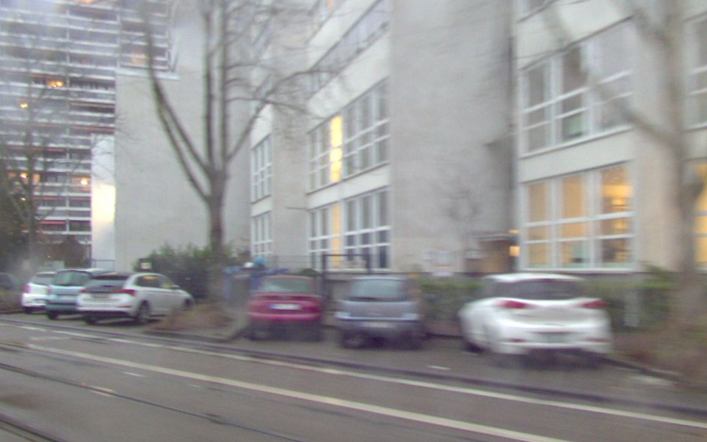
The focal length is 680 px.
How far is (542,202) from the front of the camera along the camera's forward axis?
74.2 feet

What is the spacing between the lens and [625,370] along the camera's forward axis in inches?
392

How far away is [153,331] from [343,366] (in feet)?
29.6

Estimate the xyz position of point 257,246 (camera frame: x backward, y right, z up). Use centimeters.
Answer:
(-3794, -529, -141)

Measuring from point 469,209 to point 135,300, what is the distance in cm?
989

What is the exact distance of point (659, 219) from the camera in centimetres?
1737

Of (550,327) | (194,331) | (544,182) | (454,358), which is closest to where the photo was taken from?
(550,327)

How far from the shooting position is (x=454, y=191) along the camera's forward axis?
2381 centimetres

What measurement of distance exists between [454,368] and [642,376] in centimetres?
282

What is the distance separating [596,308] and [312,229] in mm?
24002

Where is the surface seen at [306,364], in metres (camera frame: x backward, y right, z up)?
(-11.50, -0.79, -2.38)

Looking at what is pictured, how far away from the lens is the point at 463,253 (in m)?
23.7

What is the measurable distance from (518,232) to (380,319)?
12646 millimetres

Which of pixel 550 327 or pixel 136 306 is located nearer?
pixel 550 327

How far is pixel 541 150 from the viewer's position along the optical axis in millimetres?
22390

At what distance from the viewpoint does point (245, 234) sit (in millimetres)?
39492

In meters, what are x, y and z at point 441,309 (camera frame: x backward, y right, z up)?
(-18.86, 2.50, -2.43)

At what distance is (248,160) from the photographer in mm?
39838

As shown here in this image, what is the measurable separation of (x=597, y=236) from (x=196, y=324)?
438 inches

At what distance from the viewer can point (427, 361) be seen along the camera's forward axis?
1169cm

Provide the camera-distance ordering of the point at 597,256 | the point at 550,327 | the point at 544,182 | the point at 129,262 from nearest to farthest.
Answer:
the point at 550,327 < the point at 597,256 < the point at 544,182 < the point at 129,262

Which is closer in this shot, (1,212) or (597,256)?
(597,256)

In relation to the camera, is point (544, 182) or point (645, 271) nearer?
point (645, 271)
